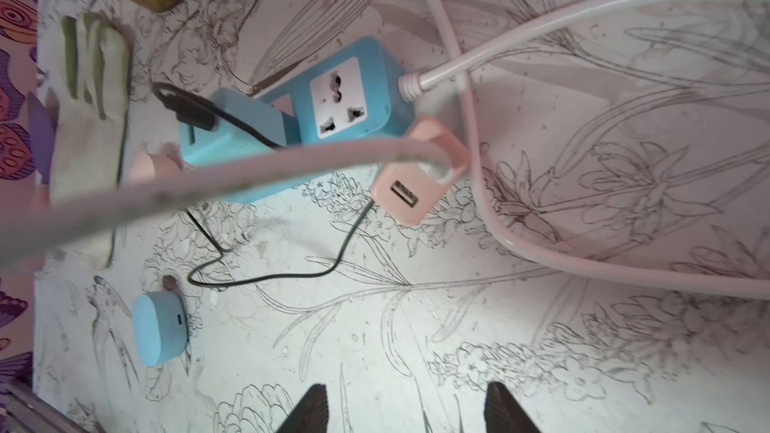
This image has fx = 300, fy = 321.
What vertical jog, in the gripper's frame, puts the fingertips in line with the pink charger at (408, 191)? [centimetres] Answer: Shift 4.3 centimetres up.
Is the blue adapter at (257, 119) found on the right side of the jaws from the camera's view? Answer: no
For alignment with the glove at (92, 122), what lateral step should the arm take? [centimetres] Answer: About 34.7 centimetres to the left, I think.
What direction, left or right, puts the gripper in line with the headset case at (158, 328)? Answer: left
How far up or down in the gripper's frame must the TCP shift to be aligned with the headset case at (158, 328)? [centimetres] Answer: Move 9.3 centimetres down.
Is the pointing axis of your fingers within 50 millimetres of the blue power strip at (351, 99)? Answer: no
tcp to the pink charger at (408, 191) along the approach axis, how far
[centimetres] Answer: About 6.3 centimetres, forward only.
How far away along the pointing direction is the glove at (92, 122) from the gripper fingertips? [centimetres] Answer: 28.0 centimetres in the pointing direction.
